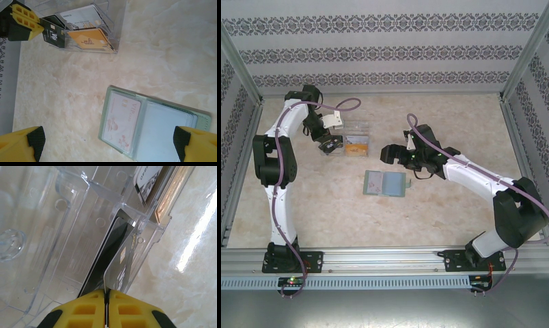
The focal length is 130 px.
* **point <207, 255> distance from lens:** 15 cm
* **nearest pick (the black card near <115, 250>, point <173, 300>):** The black card near <115, 250>
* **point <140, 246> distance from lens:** 15 cm
